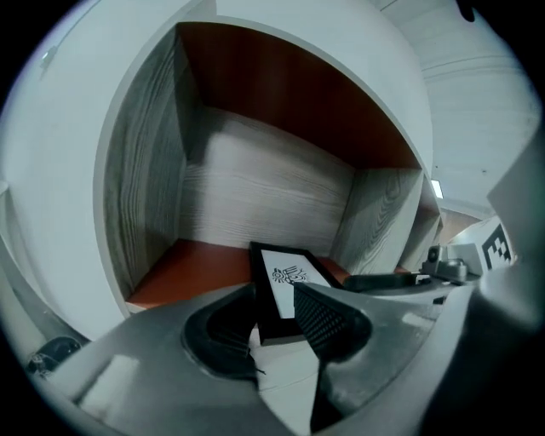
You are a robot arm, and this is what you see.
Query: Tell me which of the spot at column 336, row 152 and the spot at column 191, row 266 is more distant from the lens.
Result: spot at column 336, row 152
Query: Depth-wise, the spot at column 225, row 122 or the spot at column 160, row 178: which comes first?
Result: spot at column 160, row 178
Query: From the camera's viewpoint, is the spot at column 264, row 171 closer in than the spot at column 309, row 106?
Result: No.
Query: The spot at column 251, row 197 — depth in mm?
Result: 185
